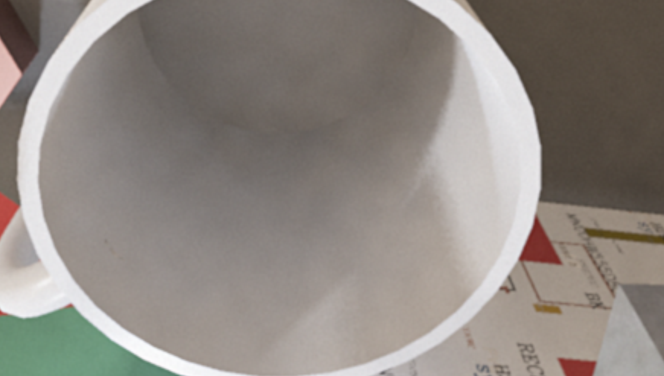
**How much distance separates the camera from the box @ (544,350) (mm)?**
182 mm from the camera.

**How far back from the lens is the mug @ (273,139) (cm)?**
I'd say 21.5 cm.

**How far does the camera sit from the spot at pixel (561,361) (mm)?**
Approximately 180 mm.

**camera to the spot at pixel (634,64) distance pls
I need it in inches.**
It's 8.6 in away.

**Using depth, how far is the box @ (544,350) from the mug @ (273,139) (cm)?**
Straight line: 9.0 cm.

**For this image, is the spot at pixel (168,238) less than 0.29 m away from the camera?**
Yes

